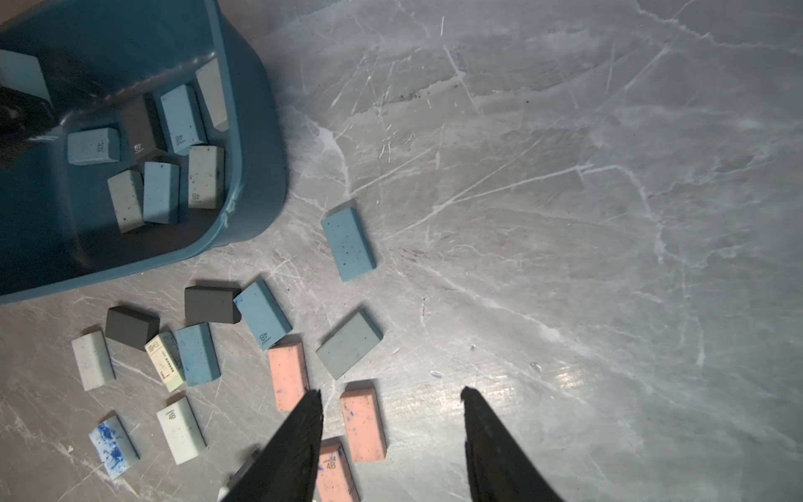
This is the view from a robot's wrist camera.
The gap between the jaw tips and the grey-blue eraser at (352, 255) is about 115 millimetres.
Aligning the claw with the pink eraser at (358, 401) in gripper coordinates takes 26 millimetres to the left and 93 millimetres down.
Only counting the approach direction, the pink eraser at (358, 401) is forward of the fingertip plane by 69 millimetres.
